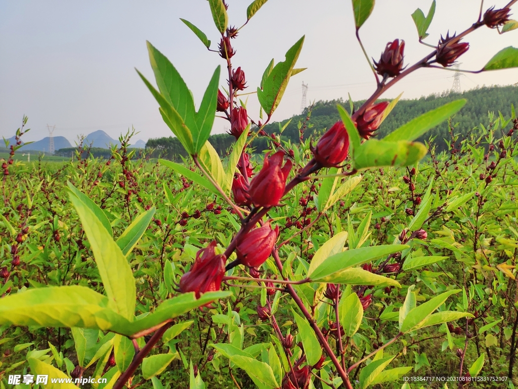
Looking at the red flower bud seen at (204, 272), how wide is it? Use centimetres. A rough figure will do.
3 centimetres

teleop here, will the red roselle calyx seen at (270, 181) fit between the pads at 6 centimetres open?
yes

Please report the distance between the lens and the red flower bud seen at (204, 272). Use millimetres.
256 millimetres

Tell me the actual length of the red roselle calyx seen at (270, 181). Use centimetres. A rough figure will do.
5 centimetres

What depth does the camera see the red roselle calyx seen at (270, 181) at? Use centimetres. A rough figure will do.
26 centimetres

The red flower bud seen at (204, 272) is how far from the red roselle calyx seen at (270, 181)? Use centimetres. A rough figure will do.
9 centimetres

